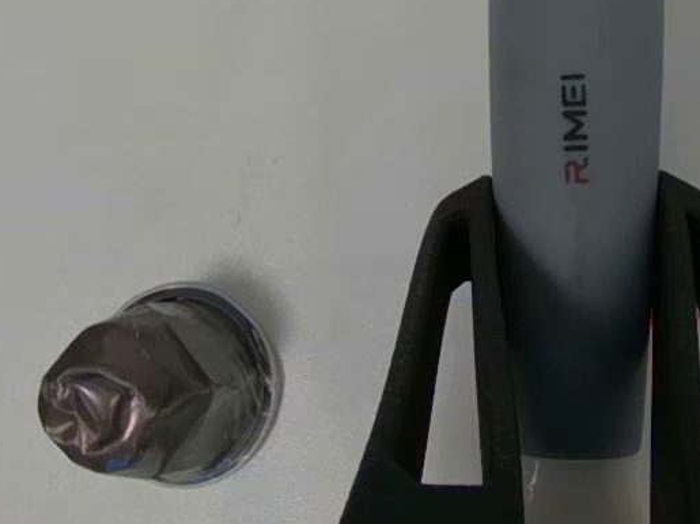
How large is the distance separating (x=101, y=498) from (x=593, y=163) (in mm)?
153

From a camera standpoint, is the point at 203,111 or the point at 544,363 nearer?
the point at 544,363

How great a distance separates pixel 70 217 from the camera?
23.6 cm

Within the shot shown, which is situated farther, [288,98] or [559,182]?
[288,98]

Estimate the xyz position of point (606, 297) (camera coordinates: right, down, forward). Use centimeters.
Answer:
(4.4, 0.6, 14.5)

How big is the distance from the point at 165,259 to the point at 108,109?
0.042 meters

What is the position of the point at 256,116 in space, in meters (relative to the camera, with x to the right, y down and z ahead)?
(-0.023, -0.037, 0.227)

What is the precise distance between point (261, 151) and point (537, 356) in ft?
0.336

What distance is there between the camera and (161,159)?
0.760 ft

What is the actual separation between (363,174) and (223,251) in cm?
4.0

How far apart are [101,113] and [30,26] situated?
0.103ft

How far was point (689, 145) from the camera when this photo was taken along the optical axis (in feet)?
0.658

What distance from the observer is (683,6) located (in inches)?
8.02

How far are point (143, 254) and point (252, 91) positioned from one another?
1.94 inches

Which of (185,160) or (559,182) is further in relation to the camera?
(185,160)

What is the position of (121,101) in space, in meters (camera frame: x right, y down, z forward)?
(-0.057, -0.041, 0.235)

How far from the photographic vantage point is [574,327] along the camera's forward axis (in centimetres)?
14.7

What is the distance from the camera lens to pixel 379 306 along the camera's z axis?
214 mm

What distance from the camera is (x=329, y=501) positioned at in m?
0.215

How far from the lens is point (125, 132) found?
234mm

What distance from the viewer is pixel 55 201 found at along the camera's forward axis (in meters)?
0.237
